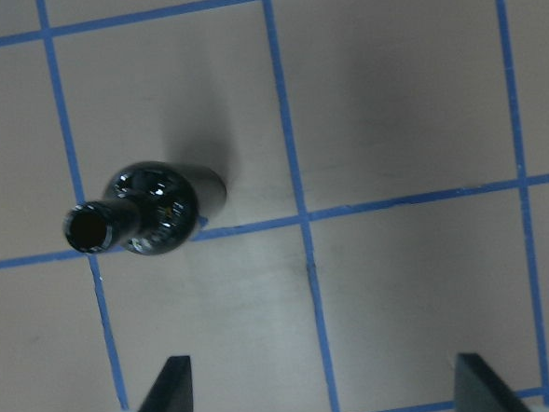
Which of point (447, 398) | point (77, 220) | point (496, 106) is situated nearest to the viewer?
point (77, 220)

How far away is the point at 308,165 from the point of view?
470 millimetres

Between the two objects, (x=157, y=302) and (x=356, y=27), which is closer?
(x=356, y=27)

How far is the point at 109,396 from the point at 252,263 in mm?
231

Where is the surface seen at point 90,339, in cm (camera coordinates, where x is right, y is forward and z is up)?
(-21.1, 50.2, -15.4)

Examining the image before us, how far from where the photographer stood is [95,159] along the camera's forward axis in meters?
0.482

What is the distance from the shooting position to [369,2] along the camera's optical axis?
17.71 inches

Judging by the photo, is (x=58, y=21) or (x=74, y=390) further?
(x=74, y=390)

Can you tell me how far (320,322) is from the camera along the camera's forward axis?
48.5 cm

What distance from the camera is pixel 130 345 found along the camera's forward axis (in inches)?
19.67

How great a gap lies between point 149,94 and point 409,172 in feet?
0.967

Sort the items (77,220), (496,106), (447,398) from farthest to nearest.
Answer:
(447,398)
(496,106)
(77,220)

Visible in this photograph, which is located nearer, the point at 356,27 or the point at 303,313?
the point at 356,27

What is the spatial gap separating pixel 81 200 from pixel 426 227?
0.383 meters

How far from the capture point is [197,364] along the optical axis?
497 mm

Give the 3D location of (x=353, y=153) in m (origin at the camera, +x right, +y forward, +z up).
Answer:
(0.086, 0.466, 0.057)

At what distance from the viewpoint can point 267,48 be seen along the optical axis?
0.460 meters

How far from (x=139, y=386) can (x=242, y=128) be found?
1.049 feet

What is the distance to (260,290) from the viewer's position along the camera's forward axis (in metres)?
0.485

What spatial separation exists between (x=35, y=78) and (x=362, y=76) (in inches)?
13.92

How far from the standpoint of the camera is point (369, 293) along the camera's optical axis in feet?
1.572

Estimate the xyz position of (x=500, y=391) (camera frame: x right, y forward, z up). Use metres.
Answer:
(0.063, 0.117, -0.051)

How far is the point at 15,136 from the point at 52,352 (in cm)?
24.9
